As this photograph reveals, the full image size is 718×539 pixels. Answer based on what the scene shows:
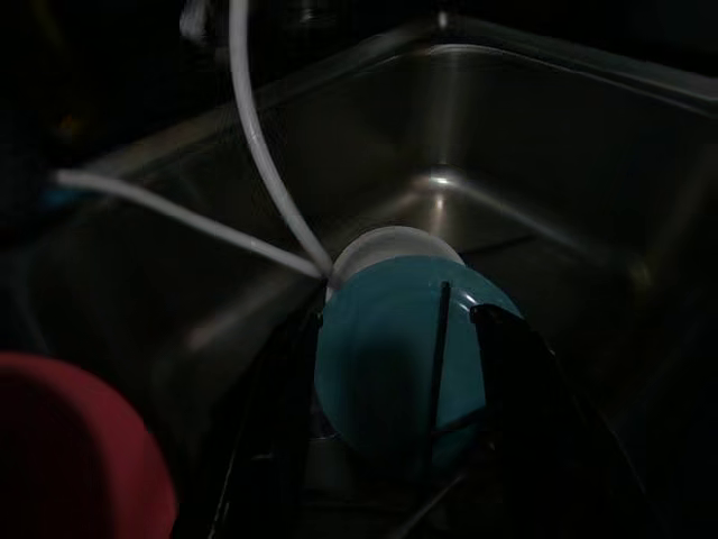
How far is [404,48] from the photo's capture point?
488 millimetres

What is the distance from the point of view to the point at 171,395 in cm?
43.0

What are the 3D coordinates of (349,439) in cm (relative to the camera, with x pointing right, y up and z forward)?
(-1.0, -14.1, 37.5)

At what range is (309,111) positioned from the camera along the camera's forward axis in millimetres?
440

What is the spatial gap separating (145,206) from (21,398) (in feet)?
0.647

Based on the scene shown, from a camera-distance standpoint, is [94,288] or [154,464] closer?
[154,464]

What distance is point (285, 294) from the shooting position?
1.657 ft

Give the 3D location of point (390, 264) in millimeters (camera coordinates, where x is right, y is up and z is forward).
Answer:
(27, 3, 438)

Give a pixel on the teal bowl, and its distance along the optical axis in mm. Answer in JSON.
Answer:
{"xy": [397, 365], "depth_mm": 394}

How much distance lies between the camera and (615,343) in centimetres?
43.8

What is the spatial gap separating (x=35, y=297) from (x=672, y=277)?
1.766 ft

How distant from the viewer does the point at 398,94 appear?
0.514 m

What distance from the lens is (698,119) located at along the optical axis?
367 mm

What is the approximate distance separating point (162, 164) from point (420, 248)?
0.255m

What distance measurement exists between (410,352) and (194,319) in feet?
0.702

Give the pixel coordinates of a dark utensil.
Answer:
(439, 349)

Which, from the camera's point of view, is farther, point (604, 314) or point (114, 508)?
point (604, 314)

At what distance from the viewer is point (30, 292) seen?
312mm
